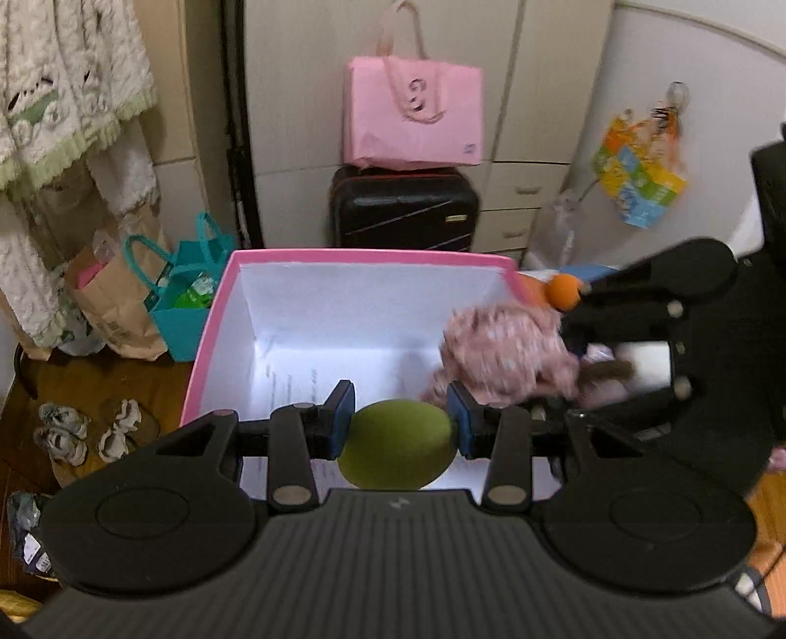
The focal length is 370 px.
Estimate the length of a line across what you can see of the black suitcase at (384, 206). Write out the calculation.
Real size: about 35.2 cm
Edges: (330, 205), (478, 210)
Apparent size = sqrt((478 - 330)^2 + (210 - 205)^2) = 148 px
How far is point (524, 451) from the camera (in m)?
0.075
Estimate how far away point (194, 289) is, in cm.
81.7
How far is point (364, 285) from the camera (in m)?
0.269
